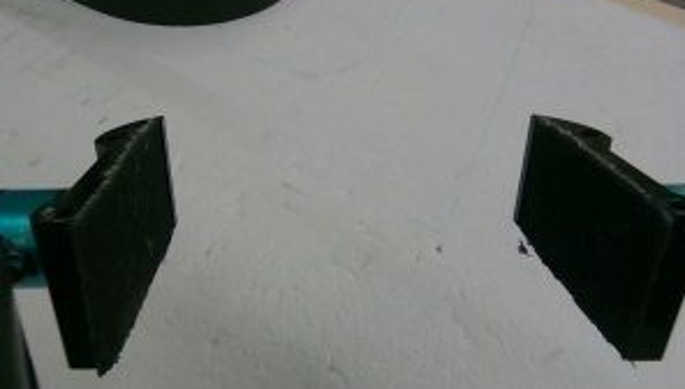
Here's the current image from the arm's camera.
From where this photo was taken, how far away is pixel (204,371)? Use mm. Don't use digits.
Answer:
One hundred fifty-three millimetres.
Calculate the distance from pixel (204,371) to pixel (299,21). Use mm. Don't use digits.
Answer:
One hundred ninety-six millimetres.
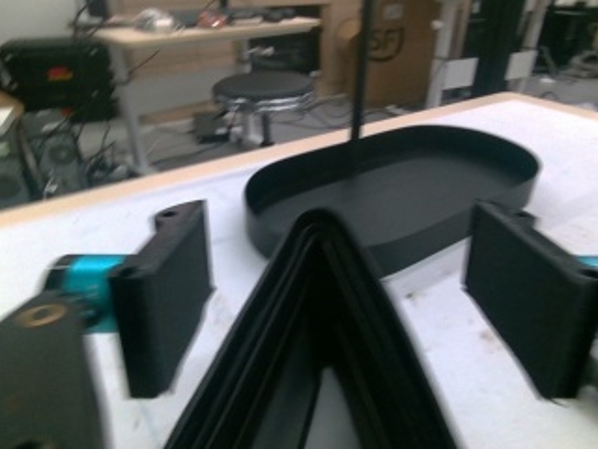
From where this photo was taken, how far away is pixel (541,214)? Use mm. Don't use digits.
Answer:
Three hundred fifty-four millimetres.
Calculate the distance from pixel (243,148) to pixel (28,161). Use mm. Don't use digits.
Answer:
Nine hundred eighty-five millimetres.
